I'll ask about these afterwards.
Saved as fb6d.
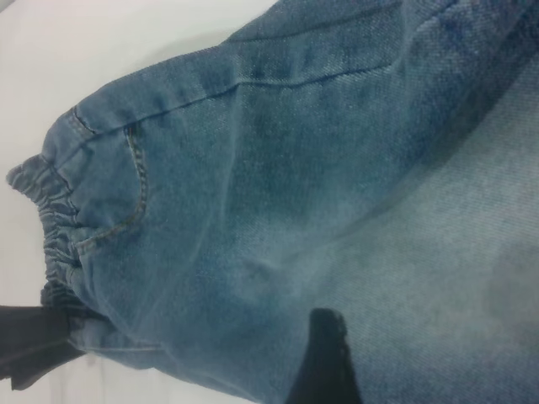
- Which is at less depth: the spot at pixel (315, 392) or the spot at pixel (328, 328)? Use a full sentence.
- Of the spot at pixel (328, 328) and the spot at pixel (315, 392), the one nearer the lens is the spot at pixel (315, 392).
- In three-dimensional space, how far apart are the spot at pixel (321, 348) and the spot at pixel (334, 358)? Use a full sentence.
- The estimated distance from the spot at pixel (334, 358) to the spot at pixel (321, 348) is 0.4 cm.
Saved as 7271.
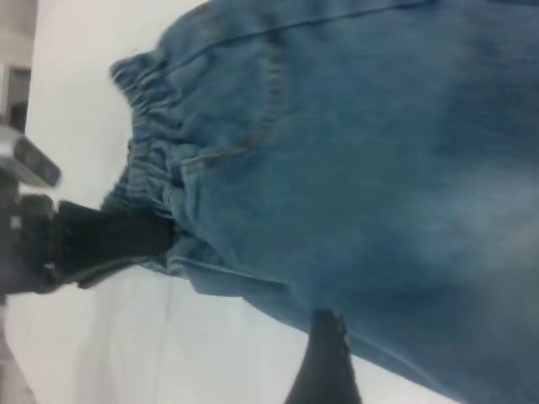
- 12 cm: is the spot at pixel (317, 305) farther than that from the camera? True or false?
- True.
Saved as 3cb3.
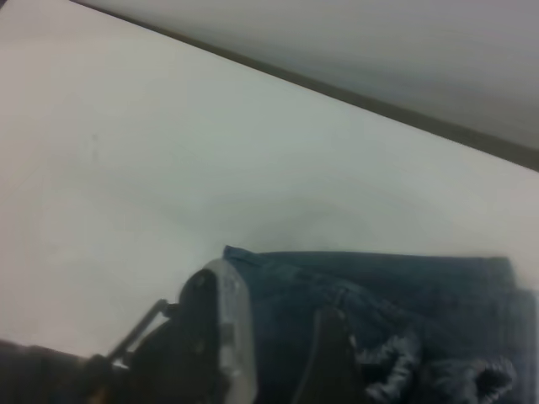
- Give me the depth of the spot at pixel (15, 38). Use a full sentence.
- Measured from the camera, the spot at pixel (15, 38) is 78.3 cm away.
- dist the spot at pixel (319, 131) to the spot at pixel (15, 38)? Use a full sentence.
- The distance separating the spot at pixel (319, 131) and the spot at pixel (15, 38) is roughly 54.1 cm.
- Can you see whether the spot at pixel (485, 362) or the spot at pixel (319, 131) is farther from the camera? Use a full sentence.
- For the spot at pixel (485, 362) versus the spot at pixel (319, 131), the deeper object is the spot at pixel (319, 131).
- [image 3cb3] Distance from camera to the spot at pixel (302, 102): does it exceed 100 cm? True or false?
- False.
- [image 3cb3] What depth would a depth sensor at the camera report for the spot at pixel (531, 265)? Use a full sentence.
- The distance between the lens and the spot at pixel (531, 265) is 40.2 cm.
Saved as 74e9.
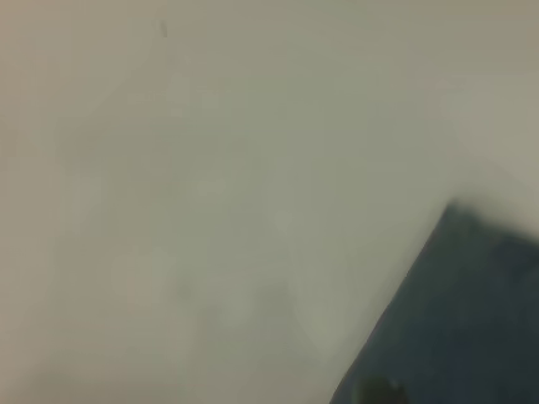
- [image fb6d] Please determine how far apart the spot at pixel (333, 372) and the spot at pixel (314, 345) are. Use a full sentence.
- Measured in 3D, the distance from the spot at pixel (333, 372) to the spot at pixel (314, 345) is 1.1 cm.
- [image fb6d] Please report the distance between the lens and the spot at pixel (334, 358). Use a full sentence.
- The spot at pixel (334, 358) lies at roughly 9.8 cm from the camera.
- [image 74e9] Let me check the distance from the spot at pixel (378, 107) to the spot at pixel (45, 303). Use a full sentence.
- The actual distance between the spot at pixel (378, 107) and the spot at pixel (45, 303) is close to 27.7 cm.
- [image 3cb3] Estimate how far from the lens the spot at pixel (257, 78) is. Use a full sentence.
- The range from the camera to the spot at pixel (257, 78) is 56.5 cm.
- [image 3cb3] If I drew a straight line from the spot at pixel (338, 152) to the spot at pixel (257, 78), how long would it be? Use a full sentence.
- The estimated distance from the spot at pixel (257, 78) to the spot at pixel (338, 152) is 13.7 cm.
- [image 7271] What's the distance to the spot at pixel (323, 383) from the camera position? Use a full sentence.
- From the lens, the spot at pixel (323, 383) is about 8.9 cm away.
